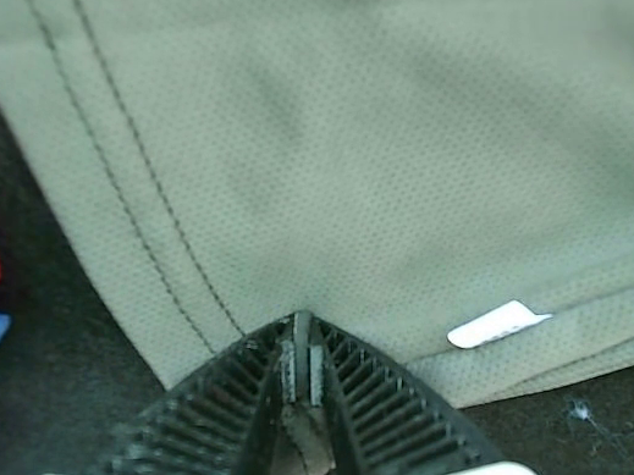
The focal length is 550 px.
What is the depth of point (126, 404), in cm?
13.2
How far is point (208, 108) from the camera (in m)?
0.13
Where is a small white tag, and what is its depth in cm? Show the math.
Pixel: (495, 321)
Endpoints: (450, 342), (529, 310)
Span in the image = sqrt((529 - 450)^2 + (342 - 310)^2) = 85 px
Physical span ≈ 2.3 cm
Depth = focal length * physical span / span in the image = 550 * 2.3 / 85 = 14.9 cm
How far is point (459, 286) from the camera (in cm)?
14.9
